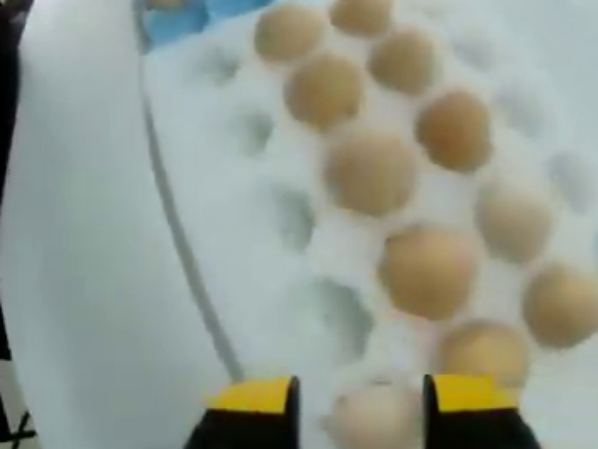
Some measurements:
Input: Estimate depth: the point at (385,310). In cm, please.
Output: 14.5 centimeters
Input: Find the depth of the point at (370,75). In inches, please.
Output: 7.2 inches
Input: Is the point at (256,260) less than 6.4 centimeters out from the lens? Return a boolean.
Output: false
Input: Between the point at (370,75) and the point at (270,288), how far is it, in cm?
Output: 12.5 centimeters
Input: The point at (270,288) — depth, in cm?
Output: 15.3 centimeters
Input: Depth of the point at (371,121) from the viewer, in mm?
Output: 173 millimeters
